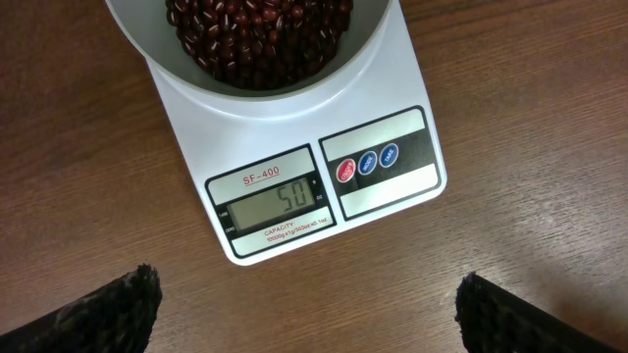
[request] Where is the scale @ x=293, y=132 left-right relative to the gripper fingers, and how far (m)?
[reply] Roughly 0.012 m left.
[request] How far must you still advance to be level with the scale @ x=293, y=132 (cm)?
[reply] 11.4 cm forward.
